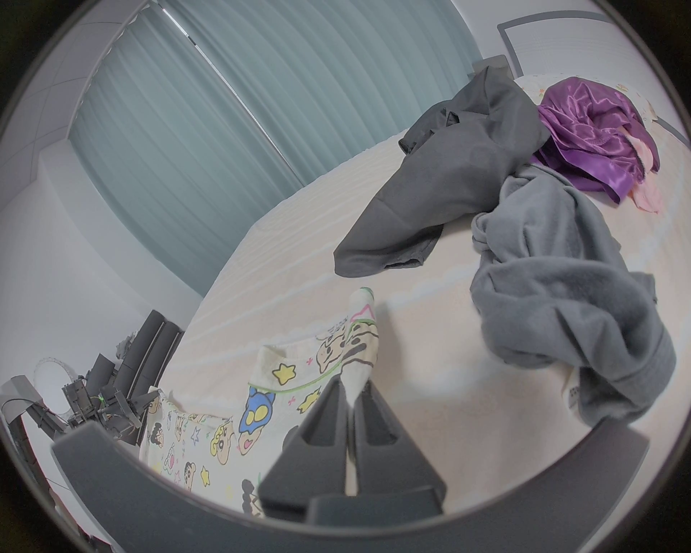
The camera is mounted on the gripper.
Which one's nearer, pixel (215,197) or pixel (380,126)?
Pixel (380,126).
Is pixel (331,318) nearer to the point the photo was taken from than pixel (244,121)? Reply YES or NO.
YES.
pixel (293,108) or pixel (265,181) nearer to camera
Pixel (293,108).
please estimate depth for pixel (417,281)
6.2 inches.
